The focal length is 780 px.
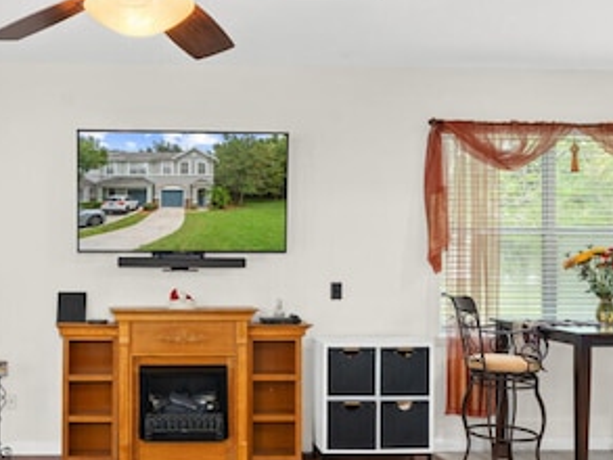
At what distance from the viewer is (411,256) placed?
5.55 metres

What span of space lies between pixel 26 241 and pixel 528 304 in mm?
3450

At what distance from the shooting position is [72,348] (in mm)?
5001

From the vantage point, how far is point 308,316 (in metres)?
5.40

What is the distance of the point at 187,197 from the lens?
17.1 ft

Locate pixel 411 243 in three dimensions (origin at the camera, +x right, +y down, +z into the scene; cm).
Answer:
(70, 10, 555)

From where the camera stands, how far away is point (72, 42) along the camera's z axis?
465 cm

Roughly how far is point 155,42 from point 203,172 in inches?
35.9

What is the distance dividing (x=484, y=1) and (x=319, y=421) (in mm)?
2644

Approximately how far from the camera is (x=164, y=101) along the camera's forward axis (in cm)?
526

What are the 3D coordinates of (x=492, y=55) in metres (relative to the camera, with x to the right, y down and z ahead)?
(1.16, -1.10, 5.33)

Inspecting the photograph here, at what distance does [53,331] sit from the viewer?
5030mm

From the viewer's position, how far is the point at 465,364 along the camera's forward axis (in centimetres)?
532

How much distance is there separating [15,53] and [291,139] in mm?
1899

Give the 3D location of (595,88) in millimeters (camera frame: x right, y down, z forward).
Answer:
(1939, -952, 5821)

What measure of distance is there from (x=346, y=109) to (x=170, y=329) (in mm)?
1930

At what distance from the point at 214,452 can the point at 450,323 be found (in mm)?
1864

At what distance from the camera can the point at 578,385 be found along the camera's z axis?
4.45m
